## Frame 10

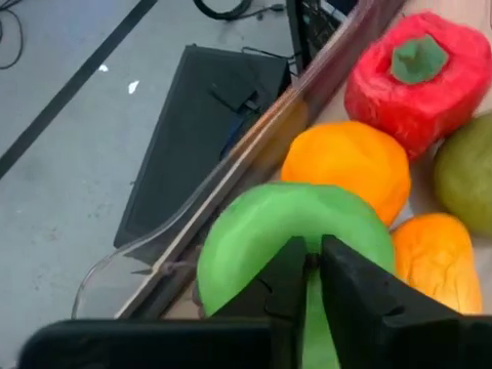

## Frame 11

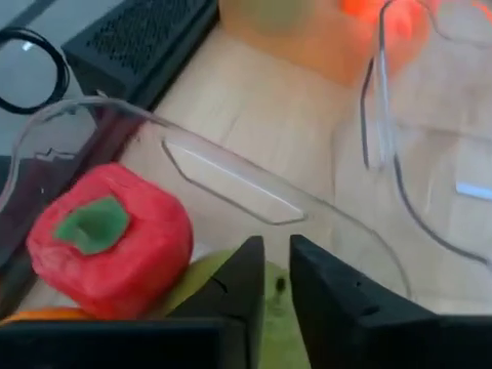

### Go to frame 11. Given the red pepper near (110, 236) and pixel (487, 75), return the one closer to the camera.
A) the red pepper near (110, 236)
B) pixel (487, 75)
A) the red pepper near (110, 236)

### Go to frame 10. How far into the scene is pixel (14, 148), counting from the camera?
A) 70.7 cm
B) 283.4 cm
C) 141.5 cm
C) 141.5 cm

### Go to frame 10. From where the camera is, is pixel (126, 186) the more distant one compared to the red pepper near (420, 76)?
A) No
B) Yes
B) Yes

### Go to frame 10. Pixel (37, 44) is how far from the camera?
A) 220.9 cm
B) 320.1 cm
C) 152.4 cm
C) 152.4 cm

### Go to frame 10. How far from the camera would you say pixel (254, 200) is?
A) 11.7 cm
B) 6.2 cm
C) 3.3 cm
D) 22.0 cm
A) 11.7 cm

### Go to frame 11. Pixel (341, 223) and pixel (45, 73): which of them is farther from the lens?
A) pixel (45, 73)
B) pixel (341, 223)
A) pixel (45, 73)

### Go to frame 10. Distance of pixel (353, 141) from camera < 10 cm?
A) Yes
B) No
B) No

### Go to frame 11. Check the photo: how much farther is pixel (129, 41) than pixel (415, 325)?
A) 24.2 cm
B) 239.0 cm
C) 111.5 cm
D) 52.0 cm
A) 24.2 cm

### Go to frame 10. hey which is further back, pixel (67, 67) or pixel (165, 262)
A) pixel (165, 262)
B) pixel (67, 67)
B) pixel (67, 67)

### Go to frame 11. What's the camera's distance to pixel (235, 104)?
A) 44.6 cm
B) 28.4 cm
B) 28.4 cm

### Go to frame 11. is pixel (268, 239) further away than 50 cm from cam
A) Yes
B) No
B) No

